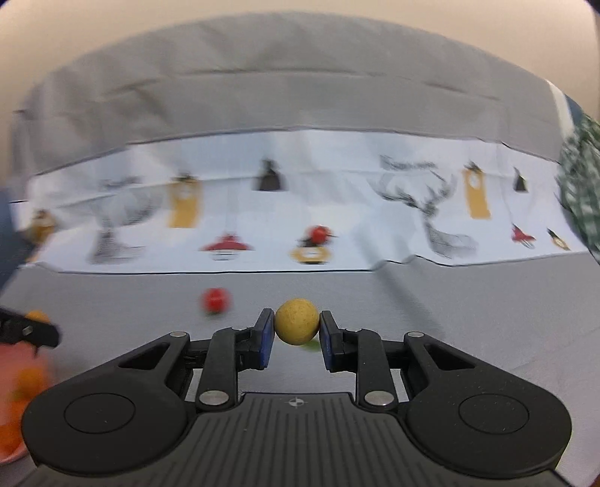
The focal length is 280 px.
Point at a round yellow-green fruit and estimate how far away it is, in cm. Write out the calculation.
Location: (296, 317)
Edge pixels: (296, 298), (296, 345)
Size in pixels = 345 - 298 = 47 px
True size ≈ 2.3 cm
Depth = focal length × true size / size in pixels = 280 × 2.3 / 47 = 13.7 cm
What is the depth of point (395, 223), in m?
0.470
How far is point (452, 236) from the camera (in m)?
0.465
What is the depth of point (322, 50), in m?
0.470
